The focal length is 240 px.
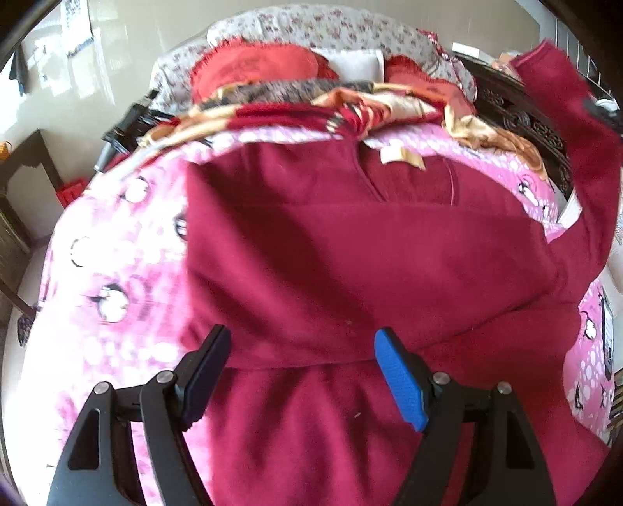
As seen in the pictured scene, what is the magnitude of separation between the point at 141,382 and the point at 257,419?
0.096 meters

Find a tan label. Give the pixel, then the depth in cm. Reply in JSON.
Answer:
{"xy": [401, 158], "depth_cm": 20.9}

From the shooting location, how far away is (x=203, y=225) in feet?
0.519

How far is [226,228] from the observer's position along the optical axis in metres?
0.154

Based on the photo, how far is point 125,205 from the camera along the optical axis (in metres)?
0.208

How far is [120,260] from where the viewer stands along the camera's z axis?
188 millimetres

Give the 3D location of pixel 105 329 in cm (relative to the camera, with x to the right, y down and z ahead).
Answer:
(-16.6, 5.4, 14.7)

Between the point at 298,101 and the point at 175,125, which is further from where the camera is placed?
the point at 175,125

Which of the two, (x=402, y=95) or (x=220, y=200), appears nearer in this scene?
(x=220, y=200)

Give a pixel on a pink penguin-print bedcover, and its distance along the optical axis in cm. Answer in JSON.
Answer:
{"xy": [117, 273], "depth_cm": 18.1}

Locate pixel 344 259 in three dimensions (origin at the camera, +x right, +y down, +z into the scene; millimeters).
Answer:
(31, -5, 167)

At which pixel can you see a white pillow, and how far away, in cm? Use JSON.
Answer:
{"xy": [351, 64], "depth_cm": 50.7}

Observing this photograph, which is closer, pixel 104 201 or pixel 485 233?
pixel 485 233

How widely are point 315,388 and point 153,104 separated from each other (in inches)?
35.69

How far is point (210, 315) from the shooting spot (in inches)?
5.83

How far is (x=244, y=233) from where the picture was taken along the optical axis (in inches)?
6.18

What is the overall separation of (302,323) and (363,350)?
43 millimetres

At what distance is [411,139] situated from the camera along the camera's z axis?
26.6cm

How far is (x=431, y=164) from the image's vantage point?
0.212 m

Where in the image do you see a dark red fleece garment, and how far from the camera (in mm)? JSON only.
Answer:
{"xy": [351, 265], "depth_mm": 166}

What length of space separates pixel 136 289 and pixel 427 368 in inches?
8.59
